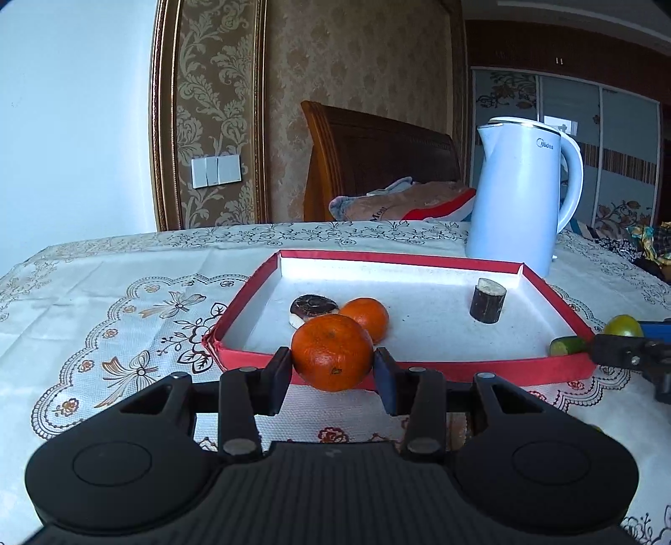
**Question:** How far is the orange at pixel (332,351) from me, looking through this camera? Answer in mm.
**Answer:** The depth is 140 millimetres.

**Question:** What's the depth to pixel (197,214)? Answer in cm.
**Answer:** Maybe 88.6 centimetres.

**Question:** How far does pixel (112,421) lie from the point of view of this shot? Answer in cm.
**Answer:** 5.7 centimetres from the camera.

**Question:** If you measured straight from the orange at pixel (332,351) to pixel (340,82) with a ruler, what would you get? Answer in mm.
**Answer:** They're about 1487 millimetres apart.

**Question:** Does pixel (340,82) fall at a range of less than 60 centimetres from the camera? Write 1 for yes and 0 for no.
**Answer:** 0

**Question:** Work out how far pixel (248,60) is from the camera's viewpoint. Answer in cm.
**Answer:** The depth is 84.0 centimetres.

